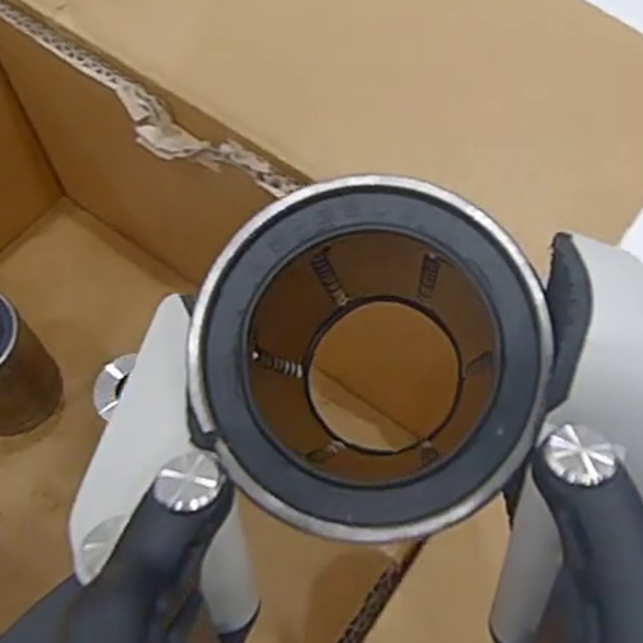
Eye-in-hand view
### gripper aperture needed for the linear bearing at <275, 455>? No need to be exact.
5 centimeters

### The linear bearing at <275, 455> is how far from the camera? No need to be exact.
10 centimeters

